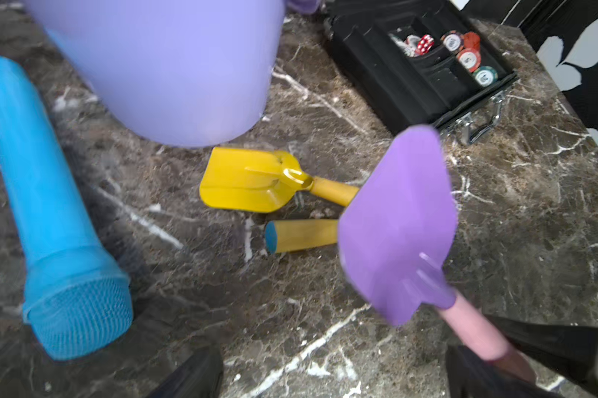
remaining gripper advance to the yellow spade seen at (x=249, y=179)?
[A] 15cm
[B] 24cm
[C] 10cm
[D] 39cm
[A] 15cm

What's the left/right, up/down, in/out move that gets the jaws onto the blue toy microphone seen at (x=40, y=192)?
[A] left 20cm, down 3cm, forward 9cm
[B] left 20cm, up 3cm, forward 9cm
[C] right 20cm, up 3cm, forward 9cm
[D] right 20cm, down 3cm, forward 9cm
[B] left 20cm, up 3cm, forward 9cm

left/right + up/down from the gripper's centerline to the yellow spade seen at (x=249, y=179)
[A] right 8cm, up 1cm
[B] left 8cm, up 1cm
[B] left 8cm, up 1cm

